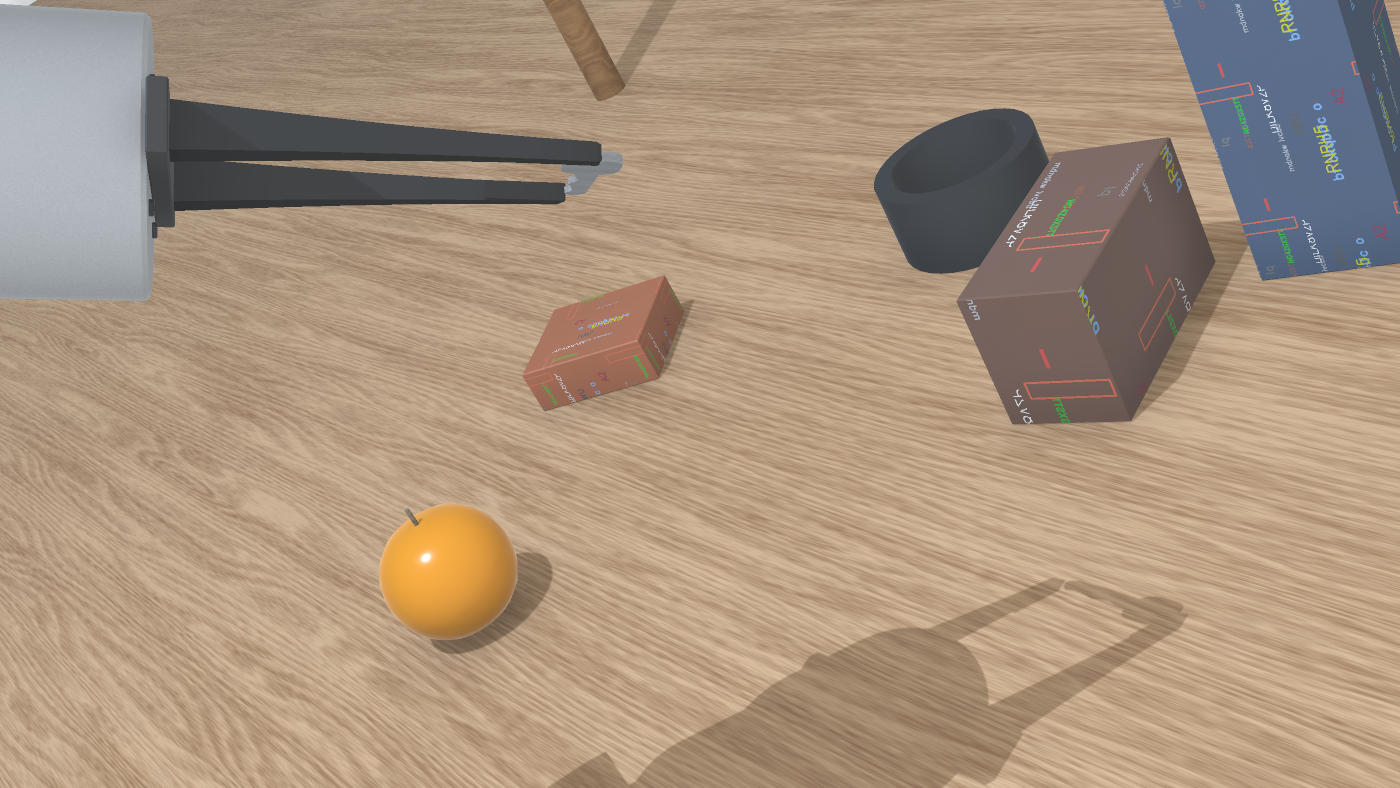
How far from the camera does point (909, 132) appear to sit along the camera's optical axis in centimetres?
117.5

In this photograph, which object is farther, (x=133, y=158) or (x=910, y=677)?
(x=910, y=677)

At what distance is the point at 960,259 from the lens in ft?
3.237

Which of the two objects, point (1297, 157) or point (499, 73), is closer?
point (1297, 157)

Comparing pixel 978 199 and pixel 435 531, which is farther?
pixel 978 199

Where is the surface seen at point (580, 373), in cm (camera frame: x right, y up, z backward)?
(-7.2, 1.2, -106.1)

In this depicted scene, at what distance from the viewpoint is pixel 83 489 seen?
1326 mm

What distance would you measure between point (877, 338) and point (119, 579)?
1.778ft

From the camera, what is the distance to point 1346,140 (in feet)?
2.574

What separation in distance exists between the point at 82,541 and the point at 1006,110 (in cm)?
70.8

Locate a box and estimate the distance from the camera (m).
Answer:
[604, 344], 1.053 m

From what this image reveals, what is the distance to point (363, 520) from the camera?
42.35 inches

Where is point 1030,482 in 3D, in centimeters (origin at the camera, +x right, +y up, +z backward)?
(15.1, -4.0, -80.5)

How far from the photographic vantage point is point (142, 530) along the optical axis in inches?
47.80

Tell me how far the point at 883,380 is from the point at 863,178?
25.3cm

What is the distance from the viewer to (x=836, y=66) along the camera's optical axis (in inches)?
52.42

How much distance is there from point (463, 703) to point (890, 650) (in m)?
0.232

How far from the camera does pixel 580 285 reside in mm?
1216
